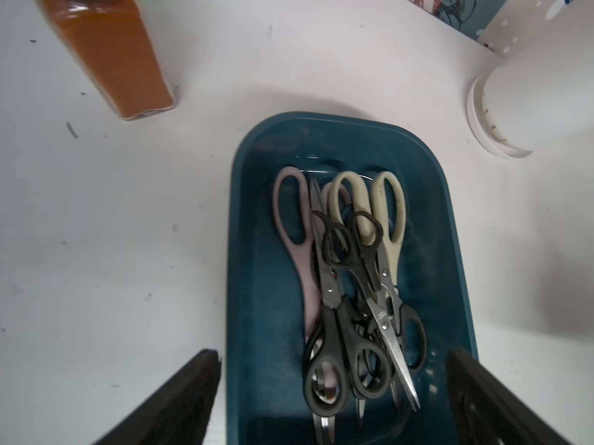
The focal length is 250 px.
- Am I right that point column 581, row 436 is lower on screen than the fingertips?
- Yes.
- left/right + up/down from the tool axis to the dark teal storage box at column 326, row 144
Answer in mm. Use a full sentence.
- For a straight-on approach to the dark teal storage box, shift the end effector 5 millimetres to the left and 46 millimetres up.
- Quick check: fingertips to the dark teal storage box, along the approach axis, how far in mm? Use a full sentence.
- The approach-axis offset between the TCP and the dark teal storage box is 145 millimetres.
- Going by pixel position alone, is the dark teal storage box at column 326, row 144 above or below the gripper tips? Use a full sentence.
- In the picture, the dark teal storage box at column 326, row 144 is above the gripper tips.
